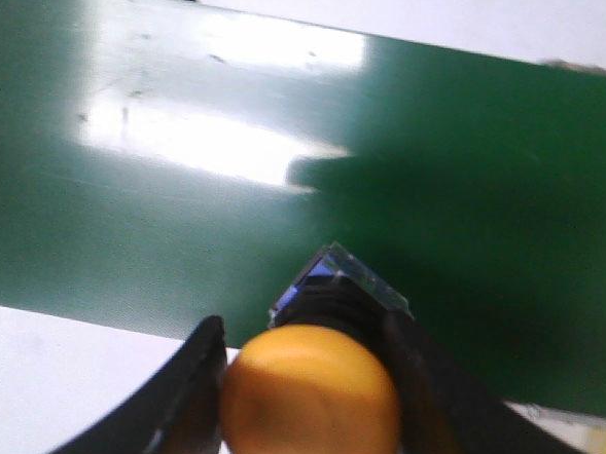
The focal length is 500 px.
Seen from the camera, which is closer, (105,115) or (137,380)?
(105,115)

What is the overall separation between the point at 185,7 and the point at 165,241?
0.101m

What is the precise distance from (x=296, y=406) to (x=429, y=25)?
0.791 ft

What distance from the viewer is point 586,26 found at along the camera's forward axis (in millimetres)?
265

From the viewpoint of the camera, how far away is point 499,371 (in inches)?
8.60

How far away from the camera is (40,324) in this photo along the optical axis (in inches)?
12.09

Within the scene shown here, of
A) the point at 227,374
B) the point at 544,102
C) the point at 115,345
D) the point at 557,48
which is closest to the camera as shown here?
the point at 227,374

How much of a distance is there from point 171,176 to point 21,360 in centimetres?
17.6

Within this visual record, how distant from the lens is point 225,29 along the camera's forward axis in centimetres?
21.4

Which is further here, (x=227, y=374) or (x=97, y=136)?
(x=97, y=136)

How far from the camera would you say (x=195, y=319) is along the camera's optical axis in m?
0.229

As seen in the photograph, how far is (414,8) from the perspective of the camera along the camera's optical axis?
0.888 feet

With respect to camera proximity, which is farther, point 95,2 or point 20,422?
point 20,422

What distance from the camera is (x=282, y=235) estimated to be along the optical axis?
22.2cm

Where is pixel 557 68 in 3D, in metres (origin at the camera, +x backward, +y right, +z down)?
(-0.205, 0.104, -0.065)

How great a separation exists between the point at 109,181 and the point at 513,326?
0.187 meters

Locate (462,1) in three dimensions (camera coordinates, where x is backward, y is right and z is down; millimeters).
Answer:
(-268, 85, -121)

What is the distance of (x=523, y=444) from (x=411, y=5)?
0.254 meters

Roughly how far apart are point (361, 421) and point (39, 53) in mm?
214

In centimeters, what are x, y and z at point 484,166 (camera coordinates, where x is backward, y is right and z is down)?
(-21.1, 7.6, -2.5)

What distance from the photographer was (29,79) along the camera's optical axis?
0.224 meters

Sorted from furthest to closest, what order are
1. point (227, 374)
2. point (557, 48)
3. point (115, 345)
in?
point (115, 345), point (557, 48), point (227, 374)

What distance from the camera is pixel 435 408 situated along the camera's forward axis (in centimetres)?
7.8
